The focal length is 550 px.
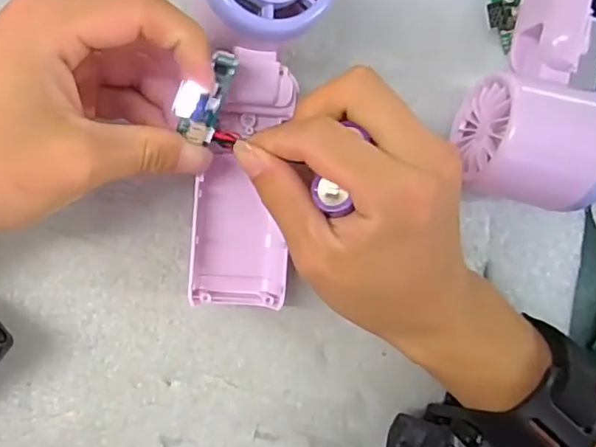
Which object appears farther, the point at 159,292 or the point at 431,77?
the point at 431,77

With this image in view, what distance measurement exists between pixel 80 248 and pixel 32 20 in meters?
0.111

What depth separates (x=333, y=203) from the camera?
0.705 feet

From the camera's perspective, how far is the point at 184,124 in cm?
21.4

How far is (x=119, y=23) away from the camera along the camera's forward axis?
0.172 metres

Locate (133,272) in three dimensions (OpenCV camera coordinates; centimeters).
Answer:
(-7.9, 2.3, 25.1)

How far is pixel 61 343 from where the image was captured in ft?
0.783

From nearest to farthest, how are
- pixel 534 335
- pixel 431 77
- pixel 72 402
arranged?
pixel 72 402, pixel 534 335, pixel 431 77

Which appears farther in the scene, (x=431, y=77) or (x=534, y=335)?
(x=431, y=77)

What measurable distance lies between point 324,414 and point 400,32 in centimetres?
19.8

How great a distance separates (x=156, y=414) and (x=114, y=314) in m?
0.051

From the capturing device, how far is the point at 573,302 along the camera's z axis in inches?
12.64

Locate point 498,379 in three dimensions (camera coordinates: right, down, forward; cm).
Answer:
(8.1, 6.6, 25.0)

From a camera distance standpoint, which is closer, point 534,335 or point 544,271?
point 534,335

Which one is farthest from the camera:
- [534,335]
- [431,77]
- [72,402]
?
[431,77]

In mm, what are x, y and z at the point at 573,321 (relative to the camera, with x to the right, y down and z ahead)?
(143, 52, 323)

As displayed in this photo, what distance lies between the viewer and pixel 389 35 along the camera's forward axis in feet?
0.961

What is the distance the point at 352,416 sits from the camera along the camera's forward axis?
283 mm

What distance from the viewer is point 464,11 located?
300 millimetres

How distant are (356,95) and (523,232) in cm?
14.6

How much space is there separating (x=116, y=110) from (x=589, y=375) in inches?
9.11

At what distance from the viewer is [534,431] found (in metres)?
0.254

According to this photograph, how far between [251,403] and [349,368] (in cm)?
5.2
